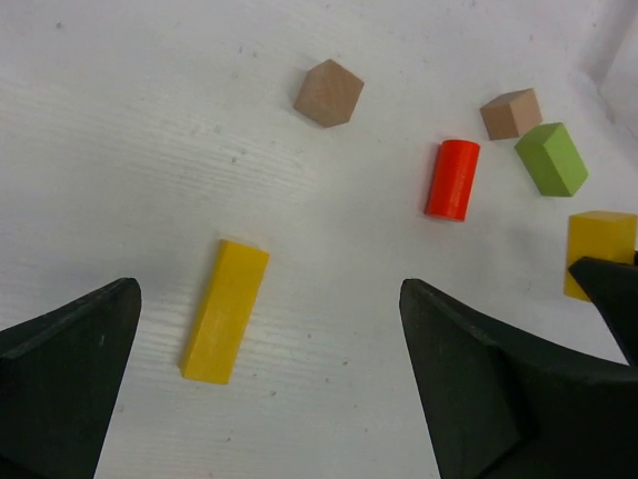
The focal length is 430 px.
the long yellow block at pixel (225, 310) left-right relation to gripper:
left
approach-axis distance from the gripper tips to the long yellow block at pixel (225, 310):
4.4cm
